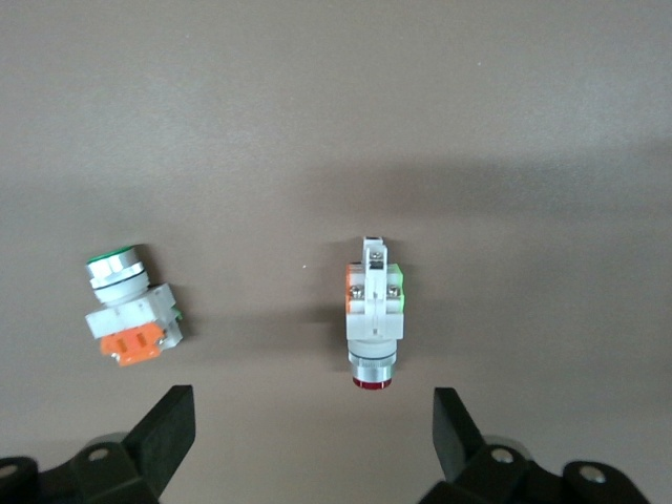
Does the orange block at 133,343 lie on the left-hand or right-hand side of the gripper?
left
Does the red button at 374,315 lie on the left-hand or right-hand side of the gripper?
right
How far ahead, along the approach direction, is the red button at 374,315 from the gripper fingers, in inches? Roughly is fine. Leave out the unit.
2
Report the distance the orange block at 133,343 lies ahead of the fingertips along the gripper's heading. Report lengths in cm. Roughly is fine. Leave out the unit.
6
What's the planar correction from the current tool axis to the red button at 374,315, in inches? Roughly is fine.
1 right and 1 up
